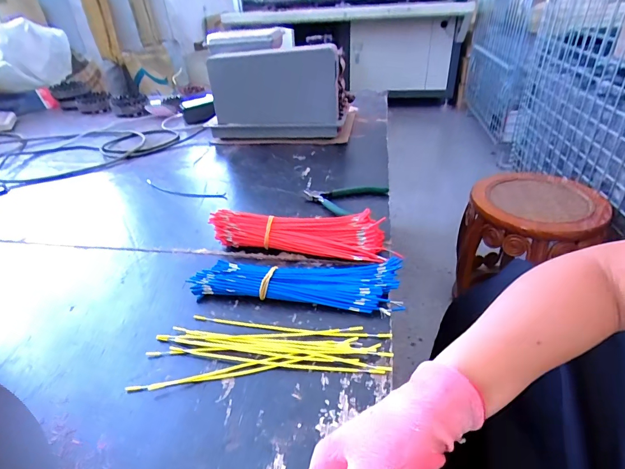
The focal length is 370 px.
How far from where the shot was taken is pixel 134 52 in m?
2.12

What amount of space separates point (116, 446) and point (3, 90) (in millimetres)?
1439

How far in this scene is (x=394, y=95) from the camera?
2.31 meters

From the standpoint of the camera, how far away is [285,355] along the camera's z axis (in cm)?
38.9

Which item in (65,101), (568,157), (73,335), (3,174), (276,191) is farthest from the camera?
(65,101)

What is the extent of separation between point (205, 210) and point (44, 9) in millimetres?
1570

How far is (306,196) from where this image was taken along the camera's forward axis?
0.67 m

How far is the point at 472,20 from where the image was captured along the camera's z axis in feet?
6.81

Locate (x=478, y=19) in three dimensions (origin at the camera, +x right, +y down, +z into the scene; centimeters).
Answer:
(91.4, -118.1, 204.7)

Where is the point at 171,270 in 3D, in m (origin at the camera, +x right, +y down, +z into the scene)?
(-0.197, 0.051, 0.519)

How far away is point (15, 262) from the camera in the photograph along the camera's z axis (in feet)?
1.81

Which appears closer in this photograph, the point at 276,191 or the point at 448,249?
the point at 276,191

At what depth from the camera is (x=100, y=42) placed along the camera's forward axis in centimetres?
188.0

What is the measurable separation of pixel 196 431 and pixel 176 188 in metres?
0.52

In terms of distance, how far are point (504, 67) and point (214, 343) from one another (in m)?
1.95

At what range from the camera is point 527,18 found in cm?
158.8

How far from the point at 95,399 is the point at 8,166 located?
80.9 centimetres

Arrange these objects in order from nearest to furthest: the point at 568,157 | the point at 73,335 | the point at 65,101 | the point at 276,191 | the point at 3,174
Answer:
1. the point at 73,335
2. the point at 276,191
3. the point at 3,174
4. the point at 568,157
5. the point at 65,101

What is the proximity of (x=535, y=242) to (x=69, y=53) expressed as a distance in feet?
5.86

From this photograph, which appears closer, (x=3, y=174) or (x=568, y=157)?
(x=3, y=174)

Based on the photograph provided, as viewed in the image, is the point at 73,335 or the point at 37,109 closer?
the point at 73,335

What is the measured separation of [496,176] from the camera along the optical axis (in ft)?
3.41

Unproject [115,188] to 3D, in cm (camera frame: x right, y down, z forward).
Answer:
(-41.5, -9.8, 78.3)
